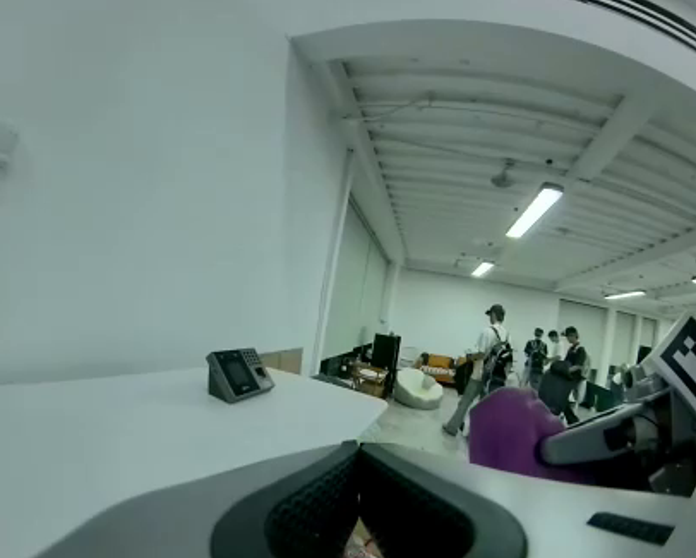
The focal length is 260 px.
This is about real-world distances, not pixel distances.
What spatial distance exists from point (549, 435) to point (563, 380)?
10.123ft

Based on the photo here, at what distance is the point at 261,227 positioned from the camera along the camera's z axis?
4.228 feet

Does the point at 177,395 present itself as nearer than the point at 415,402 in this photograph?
Yes

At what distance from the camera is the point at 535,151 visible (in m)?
1.926

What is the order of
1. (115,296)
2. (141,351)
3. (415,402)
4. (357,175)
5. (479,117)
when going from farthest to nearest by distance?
(415,402) > (357,175) > (479,117) > (141,351) > (115,296)

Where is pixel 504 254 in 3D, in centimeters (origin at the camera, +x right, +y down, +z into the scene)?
(288.3, -51.5, 437.6)

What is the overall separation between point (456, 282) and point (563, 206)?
2.351m

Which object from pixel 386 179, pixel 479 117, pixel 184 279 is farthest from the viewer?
pixel 386 179

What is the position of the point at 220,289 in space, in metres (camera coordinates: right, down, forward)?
(-0.544, 0.033, 1.044)

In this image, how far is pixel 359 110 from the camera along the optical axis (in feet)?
6.711

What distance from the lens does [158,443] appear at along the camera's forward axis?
0.312m

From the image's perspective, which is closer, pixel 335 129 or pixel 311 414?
pixel 311 414

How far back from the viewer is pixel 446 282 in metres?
4.662

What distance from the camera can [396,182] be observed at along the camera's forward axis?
123.40 inches

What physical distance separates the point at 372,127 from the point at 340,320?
208.8cm

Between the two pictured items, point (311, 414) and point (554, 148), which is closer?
point (311, 414)

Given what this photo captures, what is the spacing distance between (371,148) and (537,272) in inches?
166.63

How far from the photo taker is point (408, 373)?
425.3 centimetres

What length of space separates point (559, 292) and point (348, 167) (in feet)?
15.353

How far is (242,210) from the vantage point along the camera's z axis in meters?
1.143

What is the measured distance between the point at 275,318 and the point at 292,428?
106.3cm

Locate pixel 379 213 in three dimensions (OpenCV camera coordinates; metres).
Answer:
(0.424, -0.889, 3.493)

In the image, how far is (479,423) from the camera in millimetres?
204
